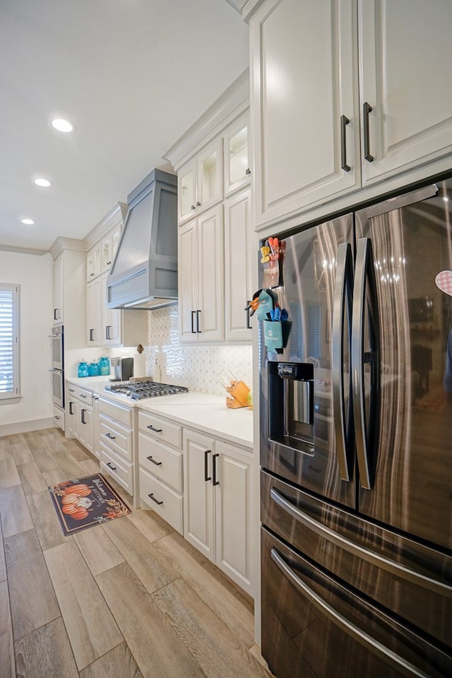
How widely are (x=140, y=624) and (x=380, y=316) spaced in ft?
6.07

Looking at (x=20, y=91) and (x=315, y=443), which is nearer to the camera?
(x=315, y=443)

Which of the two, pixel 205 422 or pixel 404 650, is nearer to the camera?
pixel 404 650

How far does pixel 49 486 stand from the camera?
309 centimetres

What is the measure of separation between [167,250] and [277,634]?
253 centimetres

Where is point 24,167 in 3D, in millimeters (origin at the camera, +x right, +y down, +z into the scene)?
(-1731, -1470, 2703)

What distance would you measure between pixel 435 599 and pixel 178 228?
2.58m

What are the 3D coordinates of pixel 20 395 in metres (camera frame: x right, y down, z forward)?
(-3.22, 0.88, 4.95)

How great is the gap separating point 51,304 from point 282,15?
512cm

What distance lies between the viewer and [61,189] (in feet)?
10.2

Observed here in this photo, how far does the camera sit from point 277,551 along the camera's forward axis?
1.23 meters

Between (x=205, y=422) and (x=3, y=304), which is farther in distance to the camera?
(x=3, y=304)

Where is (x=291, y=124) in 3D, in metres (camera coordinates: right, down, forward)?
(0.24, -0.79, 1.17)

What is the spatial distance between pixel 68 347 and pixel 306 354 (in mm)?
4279

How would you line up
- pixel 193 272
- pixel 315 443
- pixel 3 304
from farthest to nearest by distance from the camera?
pixel 3 304, pixel 193 272, pixel 315 443

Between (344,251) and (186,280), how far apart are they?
5.53 ft

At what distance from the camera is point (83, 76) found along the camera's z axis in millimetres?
1778

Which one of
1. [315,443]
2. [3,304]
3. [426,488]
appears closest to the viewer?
[426,488]

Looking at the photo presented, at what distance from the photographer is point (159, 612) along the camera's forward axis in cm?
164

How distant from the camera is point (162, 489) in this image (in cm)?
226

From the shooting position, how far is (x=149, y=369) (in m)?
3.84

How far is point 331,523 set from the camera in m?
1.02

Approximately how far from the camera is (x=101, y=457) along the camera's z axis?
3.35m
